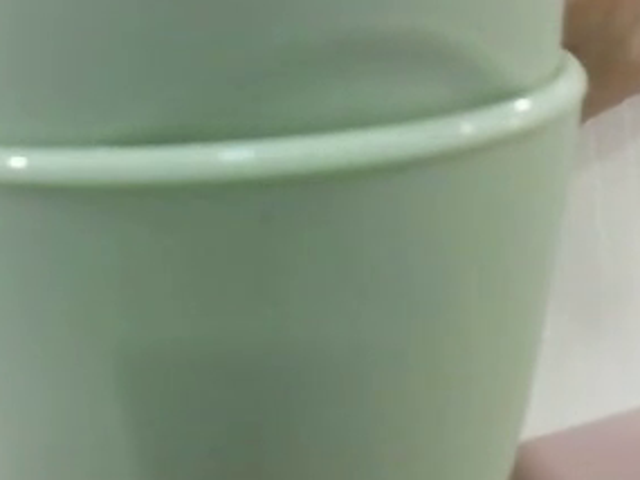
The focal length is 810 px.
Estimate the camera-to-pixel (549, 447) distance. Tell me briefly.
Estimated at 0.453 metres.
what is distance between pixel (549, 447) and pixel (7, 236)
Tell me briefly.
Around 0.441 metres.
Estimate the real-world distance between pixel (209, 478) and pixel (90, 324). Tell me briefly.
About 0.019 metres, straight-line.
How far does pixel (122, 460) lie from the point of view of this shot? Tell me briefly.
About 0.071 metres.
